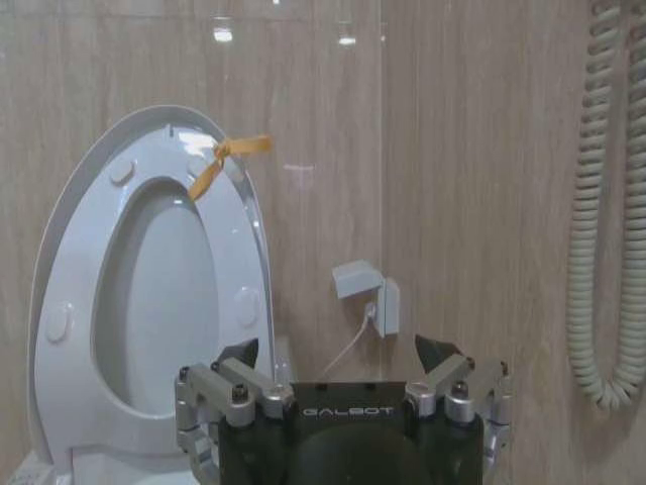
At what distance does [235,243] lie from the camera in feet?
1.833

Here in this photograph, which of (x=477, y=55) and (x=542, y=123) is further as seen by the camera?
(x=477, y=55)

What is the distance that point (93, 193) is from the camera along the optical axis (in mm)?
563

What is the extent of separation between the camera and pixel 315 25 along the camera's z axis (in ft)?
2.806

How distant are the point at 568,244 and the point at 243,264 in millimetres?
444

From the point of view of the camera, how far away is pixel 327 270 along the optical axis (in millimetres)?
897

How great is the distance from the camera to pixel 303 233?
0.888 metres

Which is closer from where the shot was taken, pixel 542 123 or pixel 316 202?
pixel 542 123

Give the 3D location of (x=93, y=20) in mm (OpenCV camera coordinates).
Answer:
(-568, -413, 792)

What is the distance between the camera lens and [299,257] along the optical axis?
2.918ft

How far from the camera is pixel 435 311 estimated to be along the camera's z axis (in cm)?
58.8

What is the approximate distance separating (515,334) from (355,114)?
0.625 meters

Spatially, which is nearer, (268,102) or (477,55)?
(477,55)

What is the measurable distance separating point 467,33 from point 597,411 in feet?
1.308

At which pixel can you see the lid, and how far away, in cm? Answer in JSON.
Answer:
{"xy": [90, 192], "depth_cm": 56.2}

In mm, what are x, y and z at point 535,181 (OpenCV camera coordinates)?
(228, -53, 351)

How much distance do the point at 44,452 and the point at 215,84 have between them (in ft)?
2.186

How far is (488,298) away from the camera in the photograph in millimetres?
435
